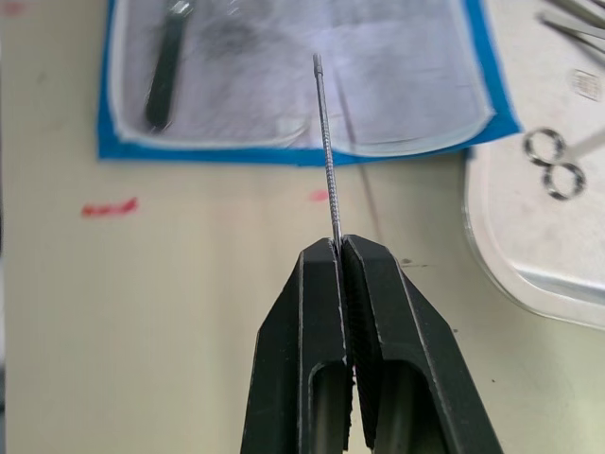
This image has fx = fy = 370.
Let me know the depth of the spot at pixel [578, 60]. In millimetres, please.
252 mm
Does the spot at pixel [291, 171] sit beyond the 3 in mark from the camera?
yes
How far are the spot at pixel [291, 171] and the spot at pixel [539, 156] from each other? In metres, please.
0.158 m
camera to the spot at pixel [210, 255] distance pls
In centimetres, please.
15.9 cm
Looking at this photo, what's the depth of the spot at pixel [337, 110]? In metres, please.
0.174 m
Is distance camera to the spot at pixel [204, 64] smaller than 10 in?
yes
